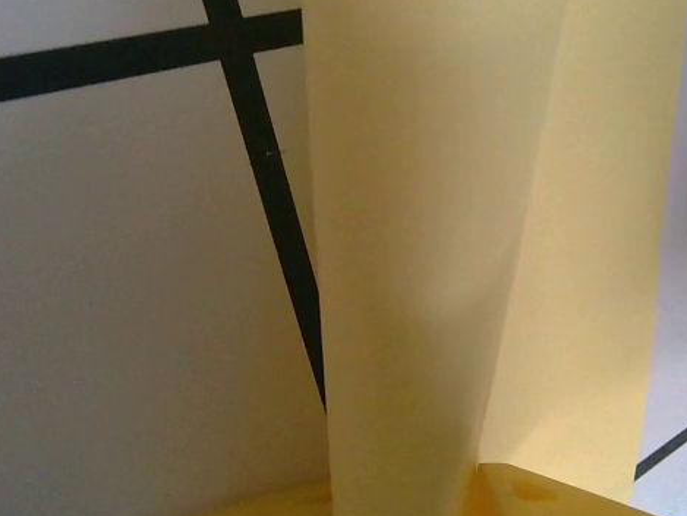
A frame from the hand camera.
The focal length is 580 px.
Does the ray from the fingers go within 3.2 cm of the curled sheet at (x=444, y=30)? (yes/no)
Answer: No
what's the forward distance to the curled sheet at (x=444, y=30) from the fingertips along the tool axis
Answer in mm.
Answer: I'd say 10 mm.
